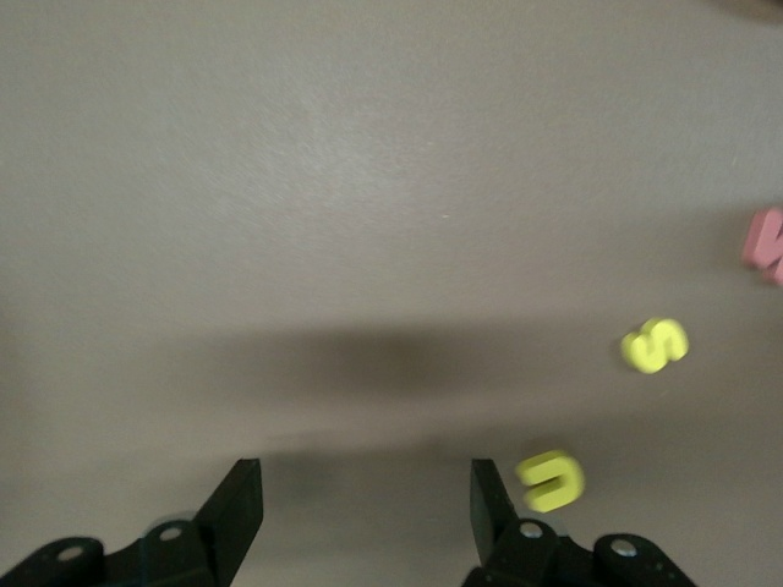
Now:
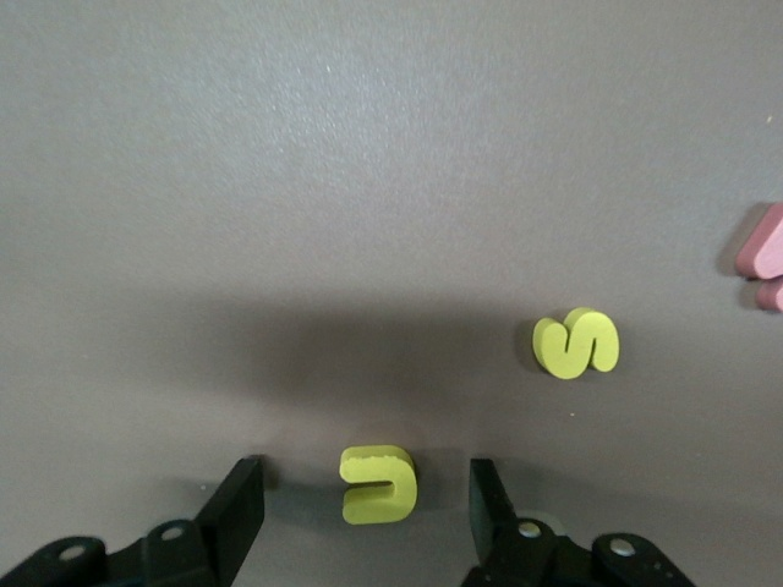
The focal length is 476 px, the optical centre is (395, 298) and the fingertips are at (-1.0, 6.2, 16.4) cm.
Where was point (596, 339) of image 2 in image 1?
[670, 338]
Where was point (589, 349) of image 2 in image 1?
[666, 346]
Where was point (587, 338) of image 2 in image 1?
[664, 339]
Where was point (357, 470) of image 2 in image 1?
[537, 474]
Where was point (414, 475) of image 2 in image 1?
[576, 466]
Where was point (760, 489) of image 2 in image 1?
out of view
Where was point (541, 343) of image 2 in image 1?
[631, 352]
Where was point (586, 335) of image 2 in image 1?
[663, 337]
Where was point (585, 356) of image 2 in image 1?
[665, 352]
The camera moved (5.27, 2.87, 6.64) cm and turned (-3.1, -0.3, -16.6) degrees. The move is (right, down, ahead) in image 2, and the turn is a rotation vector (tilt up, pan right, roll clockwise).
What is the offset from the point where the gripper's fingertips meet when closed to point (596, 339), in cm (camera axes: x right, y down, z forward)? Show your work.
Same point in image 1: (670, 338)
Lens distortion: small
With the camera's turn undone = (670, 338) rotated by (3.1, 0.3, 16.6) degrees = (652, 389)
Shift in x = 652 - 596 = 56 px
Pixels from centre = 652 - 395 = 257 px
Depth = (focal length × move right - pixels from centre × move ahead) / shift = (476 × 5.27 - 257 × 6.64) / 56 = (2508.52 - 1706.48) / 56 = 802.04 / 56 = 14.3 cm
Right of the camera = (x - centre x) × depth / focal length = (596 - 395) × 14.3 / 476 = 6.0 cm
Down from the camera = (y - centre y) × depth / focal length = (339 - 298) × 14.3 / 476 = 1.2 cm
From the fingertips = (right, down, depth) - fingertips = (6.0, 1.2, 14.3) - (-1.0, 6.2, 16.4) = (7.0, -5.0, -2.1) cm
If I closed now, would that point be between the fingertips? no
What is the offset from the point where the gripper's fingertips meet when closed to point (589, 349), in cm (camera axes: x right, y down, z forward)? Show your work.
Same point in image 1: (666, 346)
Lens distortion: small
With the camera's turn undone = (666, 346) rotated by (3.1, 0.3, 16.6) degrees = (646, 396)
Shift in x = 646 - 589 = 57 px
Pixels from centre = 646 - 395 = 251 px
Depth = (focal length × move right - pixels from centre × move ahead) / shift = (476 × 5.27 - 251 × 6.64) / 57 = (2508.52 - 1666.64) / 57 = 841.88 / 57 = 14.8 cm
Right of the camera = (x - centre x) × depth / focal length = (589 - 395) × 14.8 / 476 = 6.0 cm
Down from the camera = (y - centre y) × depth / focal length = (349 - 298) × 14.8 / 476 = 1.6 cm
From the fingertips = (right, down, depth) - fingertips = (6.0, 1.6, 14.8) - (-1.0, 6.2, 16.4) = (7.0, -4.6, -1.6) cm
If I closed now, would that point be between the fingertips? no
